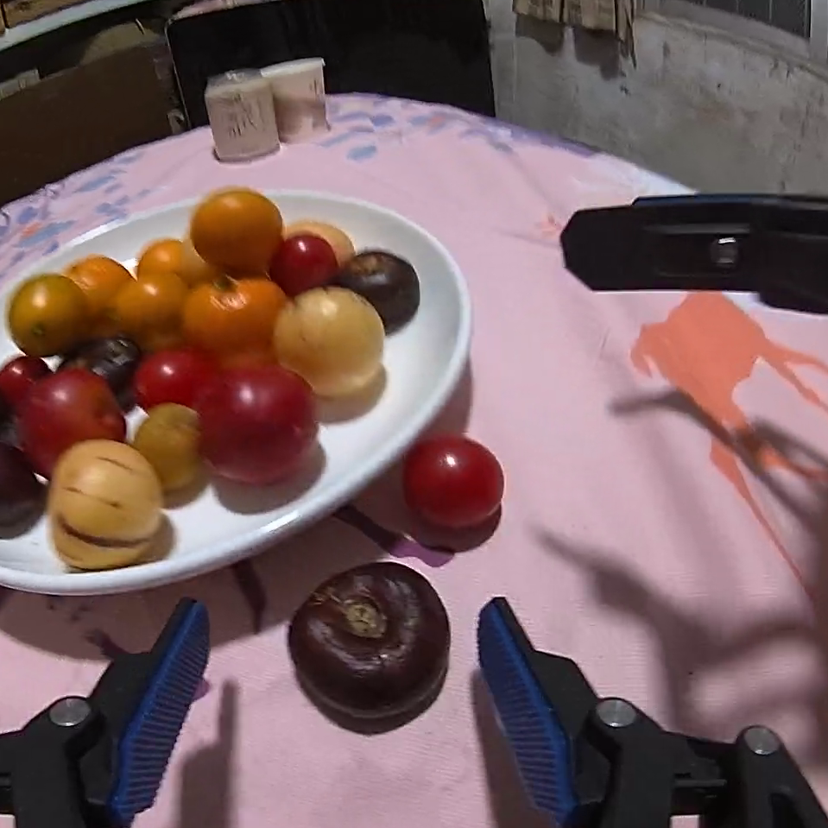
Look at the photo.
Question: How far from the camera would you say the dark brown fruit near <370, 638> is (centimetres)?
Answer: 12.8 centimetres, roughly.

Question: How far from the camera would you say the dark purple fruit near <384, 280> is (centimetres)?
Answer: 21.2 centimetres, roughly.

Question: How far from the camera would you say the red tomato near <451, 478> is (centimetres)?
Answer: 15.1 centimetres, roughly.

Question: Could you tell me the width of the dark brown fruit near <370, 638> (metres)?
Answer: I'd estimate 0.040 metres.

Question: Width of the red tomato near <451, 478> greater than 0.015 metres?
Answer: Yes

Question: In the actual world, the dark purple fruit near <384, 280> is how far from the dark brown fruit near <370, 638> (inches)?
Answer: Just about 5.9 inches.

